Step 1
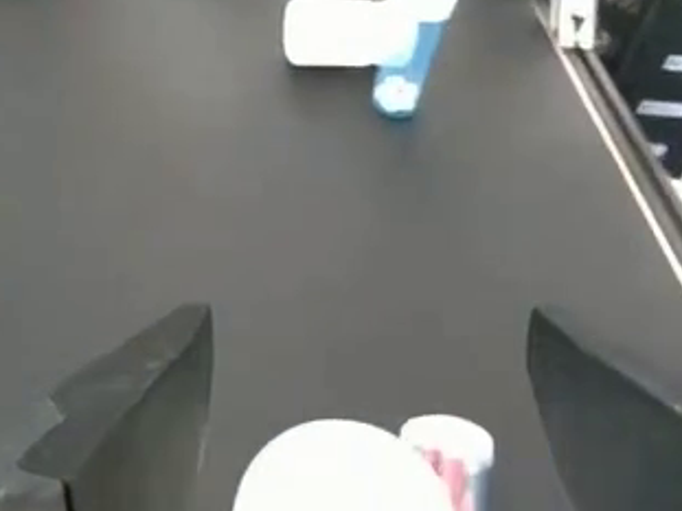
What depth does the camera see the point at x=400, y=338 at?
Approx. 10.3 inches
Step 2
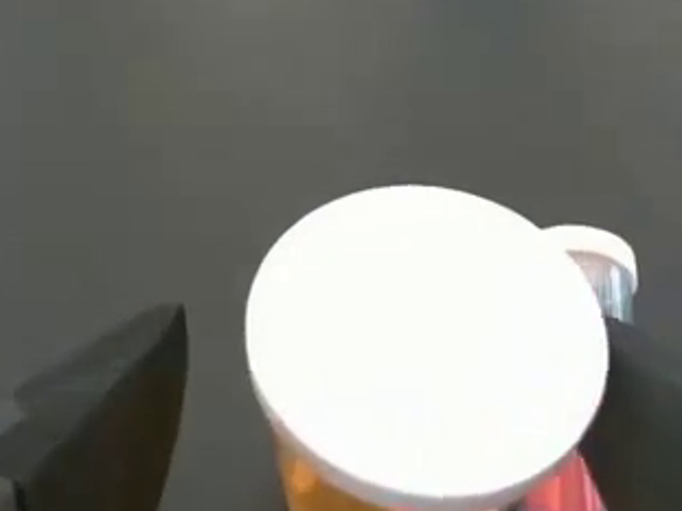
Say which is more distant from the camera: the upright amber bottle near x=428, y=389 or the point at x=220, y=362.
The point at x=220, y=362
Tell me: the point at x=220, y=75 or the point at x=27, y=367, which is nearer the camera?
The point at x=27, y=367
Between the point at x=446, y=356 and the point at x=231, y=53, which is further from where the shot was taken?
The point at x=231, y=53
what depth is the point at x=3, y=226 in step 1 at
Approx. 10.3 inches
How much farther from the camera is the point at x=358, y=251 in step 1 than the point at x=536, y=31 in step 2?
2.0 inches
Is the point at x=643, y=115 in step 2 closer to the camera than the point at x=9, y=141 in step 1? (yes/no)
Yes
